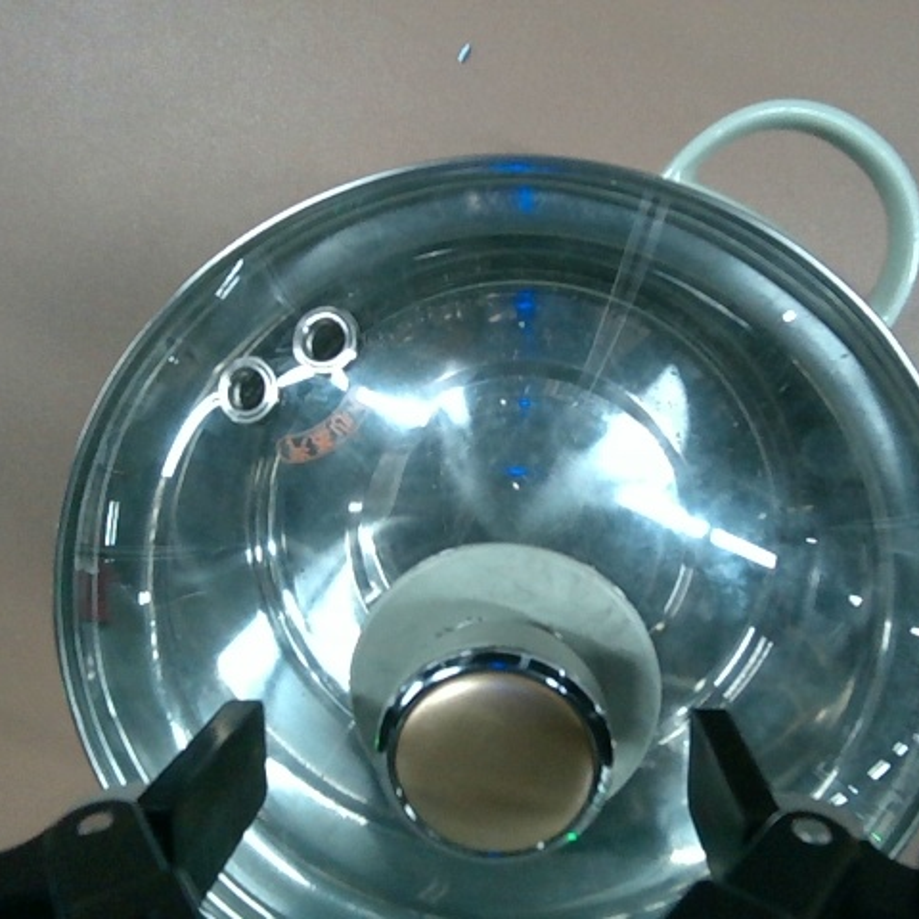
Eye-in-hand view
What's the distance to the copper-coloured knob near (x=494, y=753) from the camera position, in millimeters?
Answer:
It's about 129mm away.
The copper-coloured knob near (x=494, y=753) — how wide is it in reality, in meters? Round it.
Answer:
It's about 0.04m across.
